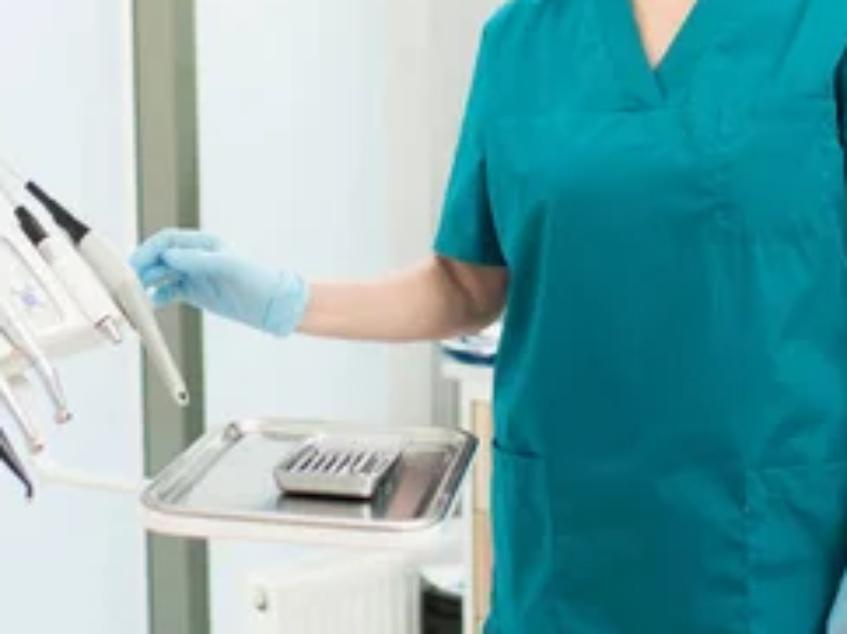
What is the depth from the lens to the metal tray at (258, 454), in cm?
135.3
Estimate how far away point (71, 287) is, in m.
1.335
